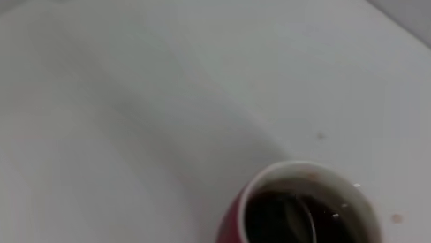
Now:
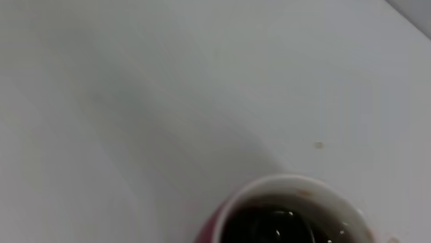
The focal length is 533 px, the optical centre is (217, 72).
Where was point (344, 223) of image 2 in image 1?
[346, 198]
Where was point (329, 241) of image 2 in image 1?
[335, 215]
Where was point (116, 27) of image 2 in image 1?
[135, 41]
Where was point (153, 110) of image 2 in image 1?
[173, 112]
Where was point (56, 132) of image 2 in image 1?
[91, 137]
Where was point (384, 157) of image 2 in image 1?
[383, 142]
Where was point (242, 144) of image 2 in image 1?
[255, 138]
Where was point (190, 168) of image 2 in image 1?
[210, 162]
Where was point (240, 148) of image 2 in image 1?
[253, 142]
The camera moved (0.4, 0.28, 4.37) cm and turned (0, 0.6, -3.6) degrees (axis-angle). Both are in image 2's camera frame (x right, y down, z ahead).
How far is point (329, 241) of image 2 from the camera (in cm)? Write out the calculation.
In image 1: (335, 215)
Lens distortion: small
With the camera's turn undone = (335, 215) rotated by (0, -0.6, 3.6) degrees = (320, 222)
Parallax in y = 222 − 241 = -19 px
Pixels from centre = 222 − 72 = 150 px
Depth = (focal length × move down − pixels from centre × move ahead) / parallax = (533 × 0.28 − 150 × 4.37) / (-19) = (149.24 − 655.5) / (-19) = -506.26 / (-19) = 26.6 cm
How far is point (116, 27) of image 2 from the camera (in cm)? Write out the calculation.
In image 1: (135, 41)
Lens distortion: small
With the camera's turn undone = (135, 41) rotated by (0, -0.6, 3.6) degrees = (131, 36)
Parallax in x = 131 − 116 = 15 px
Pixels from centre = 131 − 217 = -86 px
Depth = (focal length × move right − pixels from centre × move ahead) / parallax = (533 × 0.4 − (-86) × 4.37) / 15 = (213.2 − (-375.82)) / 15 = 589.02 / 15 = 39.3 cm
